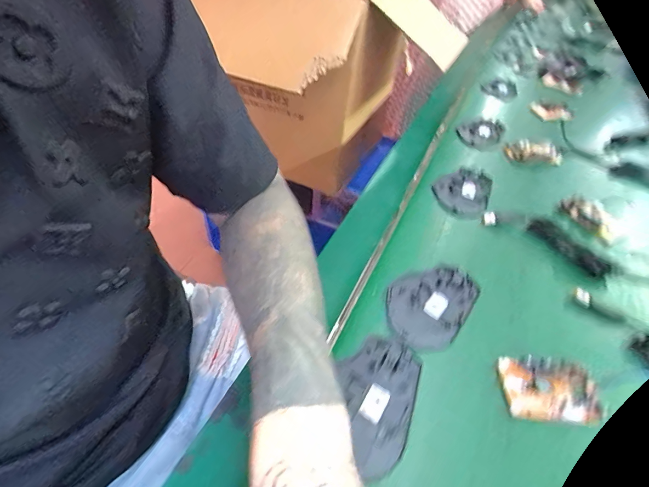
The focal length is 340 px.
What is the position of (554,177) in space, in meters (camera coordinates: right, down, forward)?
(0.393, -0.112, 0.580)

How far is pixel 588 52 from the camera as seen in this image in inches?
50.83

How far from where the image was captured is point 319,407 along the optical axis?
18.9 cm

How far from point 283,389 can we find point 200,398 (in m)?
0.27

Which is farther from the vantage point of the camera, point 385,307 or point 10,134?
point 385,307

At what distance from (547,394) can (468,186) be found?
29.1 centimetres

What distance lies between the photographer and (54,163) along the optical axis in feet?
0.55

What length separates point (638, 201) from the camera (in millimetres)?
562

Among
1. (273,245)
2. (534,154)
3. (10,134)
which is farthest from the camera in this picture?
(534,154)

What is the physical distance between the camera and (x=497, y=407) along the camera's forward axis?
0.28 metres

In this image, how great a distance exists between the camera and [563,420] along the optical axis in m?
0.27

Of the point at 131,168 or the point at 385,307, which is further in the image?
the point at 385,307

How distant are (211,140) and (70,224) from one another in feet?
0.34

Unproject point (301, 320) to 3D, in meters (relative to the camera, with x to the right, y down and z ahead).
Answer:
(-0.015, 0.051, 0.224)

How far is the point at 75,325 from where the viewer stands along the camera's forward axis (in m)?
0.23

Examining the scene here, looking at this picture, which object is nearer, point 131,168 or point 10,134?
point 10,134

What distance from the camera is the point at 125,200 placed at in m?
0.22

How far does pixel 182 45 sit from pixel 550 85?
998 mm

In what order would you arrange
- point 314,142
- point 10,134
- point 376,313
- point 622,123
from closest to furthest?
point 10,134 < point 376,313 < point 622,123 < point 314,142

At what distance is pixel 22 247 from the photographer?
6.83 inches

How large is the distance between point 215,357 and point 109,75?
35.1cm

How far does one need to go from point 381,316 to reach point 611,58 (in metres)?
1.48

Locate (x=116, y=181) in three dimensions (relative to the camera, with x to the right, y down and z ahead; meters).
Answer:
(-0.130, -0.039, 0.212)
